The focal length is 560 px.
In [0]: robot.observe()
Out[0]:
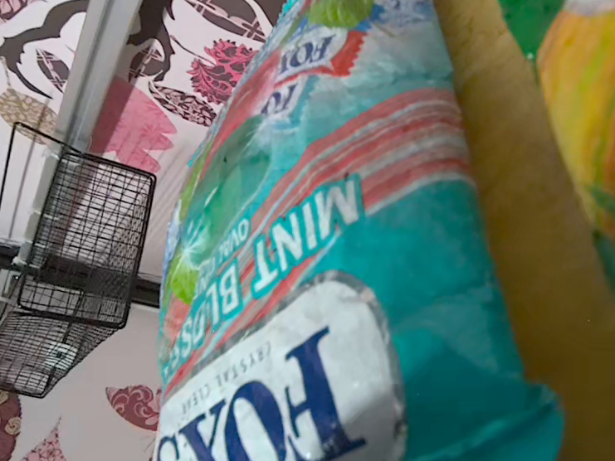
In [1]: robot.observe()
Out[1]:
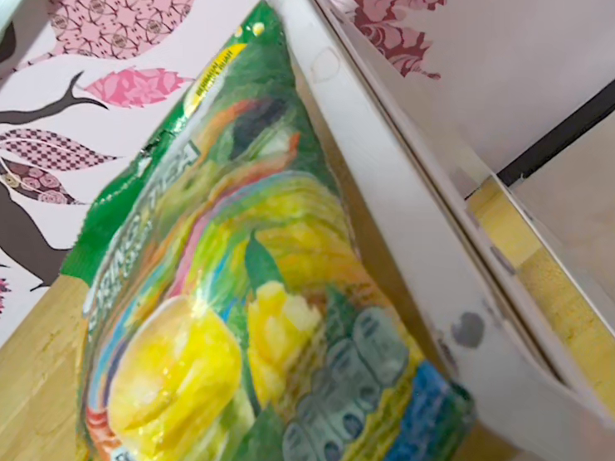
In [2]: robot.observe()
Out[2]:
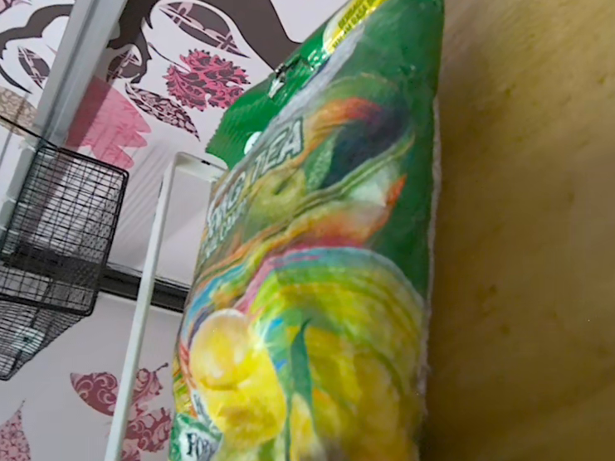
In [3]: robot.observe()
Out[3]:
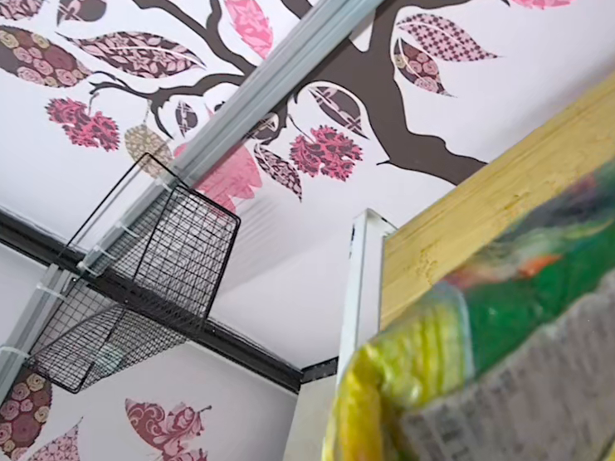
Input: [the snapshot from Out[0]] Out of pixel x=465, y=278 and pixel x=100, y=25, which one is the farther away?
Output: Pixel x=100, y=25
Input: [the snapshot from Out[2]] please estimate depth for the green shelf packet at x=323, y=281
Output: 9.9 centimeters
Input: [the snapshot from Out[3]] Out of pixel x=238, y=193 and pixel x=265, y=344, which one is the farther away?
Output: Pixel x=265, y=344
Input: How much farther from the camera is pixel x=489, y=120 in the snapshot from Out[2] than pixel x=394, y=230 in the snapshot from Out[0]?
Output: 2.7 centimeters
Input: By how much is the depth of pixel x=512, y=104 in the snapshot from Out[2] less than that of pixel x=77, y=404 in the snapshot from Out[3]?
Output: 76.1 centimeters
